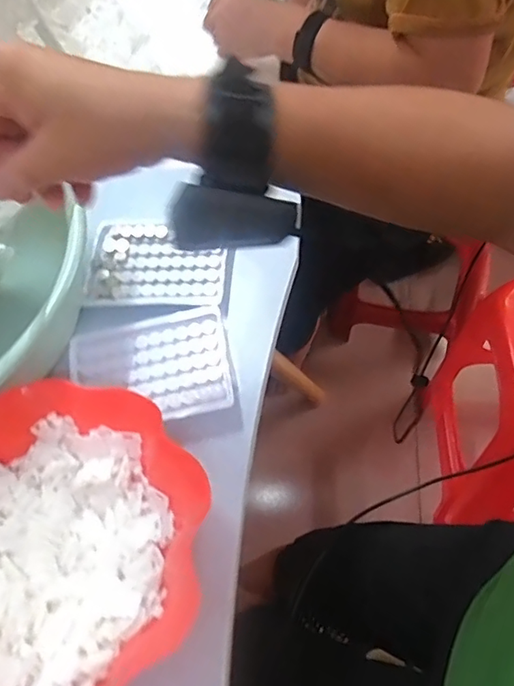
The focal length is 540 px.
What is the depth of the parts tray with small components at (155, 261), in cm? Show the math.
Edge pixels: (89, 262), (231, 262)
Physical span ≈ 13.3 cm
Span in pixels = 231 − 89 = 142 px
Depth = focal length × physical span ÷ span in pixels = 540 × 13.3 ÷ 142 = 50.6 cm
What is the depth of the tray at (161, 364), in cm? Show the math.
Edge pixels: (69, 378), (227, 343)
Physical span ≈ 13.4 cm
Span in pixels = √((227 − 69)² + (378 − 343)²) = 162 px
Depth = focal length × physical span ÷ span in pixels = 540 × 13.4 ÷ 162 = 44.7 cm
